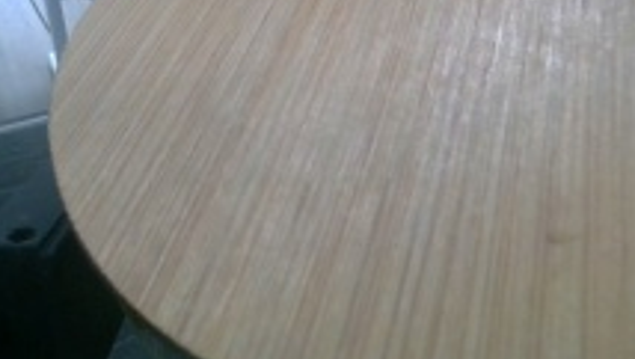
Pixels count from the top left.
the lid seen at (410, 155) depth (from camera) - 7 cm
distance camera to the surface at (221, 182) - 7 cm
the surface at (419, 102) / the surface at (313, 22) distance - 2 cm
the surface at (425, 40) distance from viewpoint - 8 cm
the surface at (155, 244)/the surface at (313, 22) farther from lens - The surface at (313, 22)
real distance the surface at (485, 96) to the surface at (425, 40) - 1 cm
